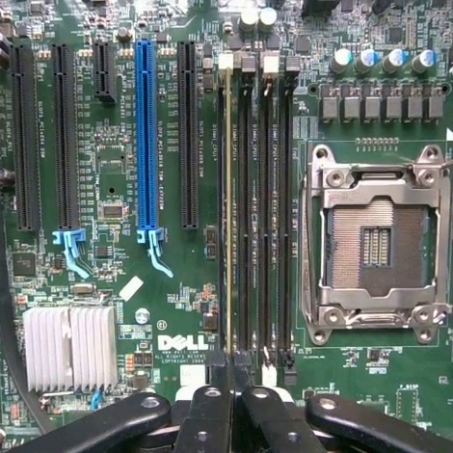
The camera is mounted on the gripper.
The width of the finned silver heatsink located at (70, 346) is 45 mm.
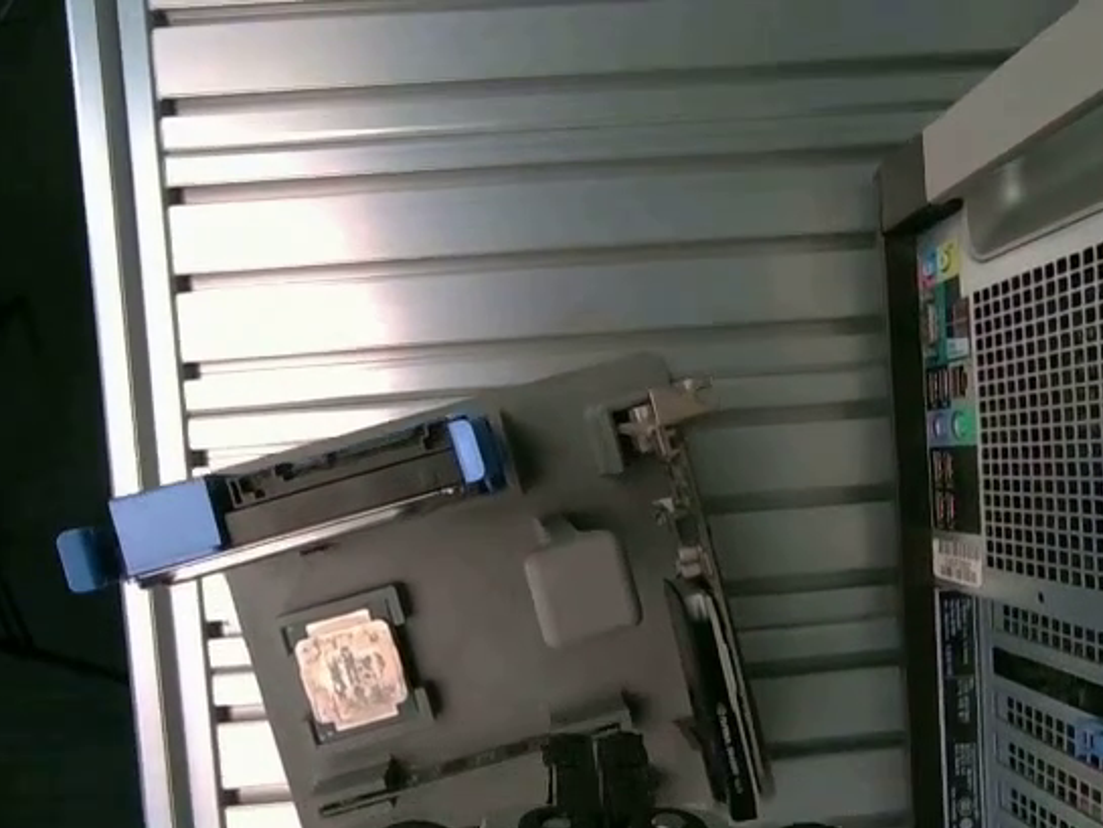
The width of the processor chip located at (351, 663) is 44 mm.
